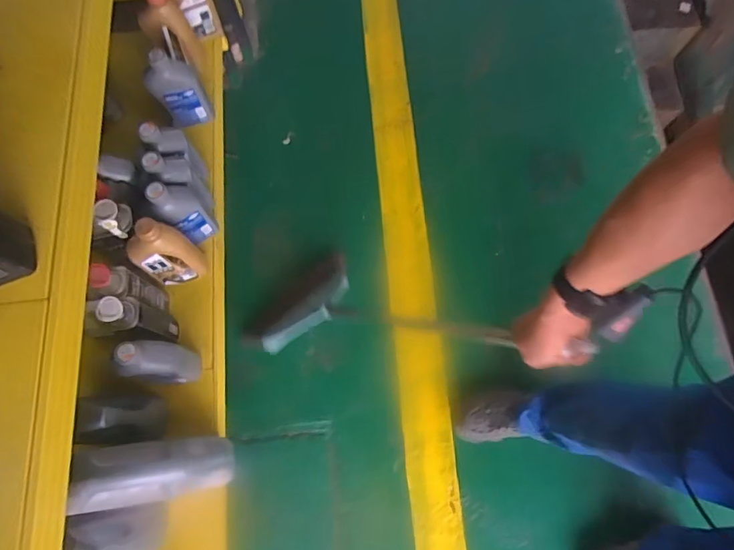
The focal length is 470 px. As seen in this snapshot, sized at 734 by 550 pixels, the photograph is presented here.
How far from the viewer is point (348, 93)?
1760 mm

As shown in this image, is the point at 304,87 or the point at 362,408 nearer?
the point at 362,408

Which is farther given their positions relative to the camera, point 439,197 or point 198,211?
point 439,197

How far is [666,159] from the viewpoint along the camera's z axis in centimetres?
39.0

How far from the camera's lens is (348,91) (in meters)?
1.768

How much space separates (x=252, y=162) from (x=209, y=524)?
3.280 feet

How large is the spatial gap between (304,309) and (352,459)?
0.395 m

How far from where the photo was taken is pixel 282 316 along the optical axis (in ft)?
4.103

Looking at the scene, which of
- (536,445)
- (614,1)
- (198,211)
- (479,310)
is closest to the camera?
(198,211)

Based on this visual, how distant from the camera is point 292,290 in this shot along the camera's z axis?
130.7 centimetres

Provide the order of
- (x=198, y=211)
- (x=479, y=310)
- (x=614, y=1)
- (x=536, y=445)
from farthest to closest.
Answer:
(x=614, y=1) > (x=479, y=310) > (x=536, y=445) > (x=198, y=211)

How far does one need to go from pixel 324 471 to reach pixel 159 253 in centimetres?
64.9

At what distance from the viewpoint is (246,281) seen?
1291 millimetres

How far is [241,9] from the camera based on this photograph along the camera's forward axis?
1471 mm

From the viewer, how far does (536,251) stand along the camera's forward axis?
1399 mm

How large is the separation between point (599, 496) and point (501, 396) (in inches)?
11.84

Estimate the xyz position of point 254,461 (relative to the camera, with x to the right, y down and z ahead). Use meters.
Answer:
(-0.267, 0.444, 1.129)

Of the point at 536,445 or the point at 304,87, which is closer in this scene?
the point at 536,445

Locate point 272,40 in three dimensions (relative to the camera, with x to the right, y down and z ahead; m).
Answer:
(-0.318, -0.787, 1.591)

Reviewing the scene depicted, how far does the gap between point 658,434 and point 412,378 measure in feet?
2.003

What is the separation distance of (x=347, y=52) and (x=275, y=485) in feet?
5.003

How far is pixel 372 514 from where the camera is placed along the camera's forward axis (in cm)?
114.6

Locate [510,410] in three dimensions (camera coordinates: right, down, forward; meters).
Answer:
(0.343, 0.325, 1.136)
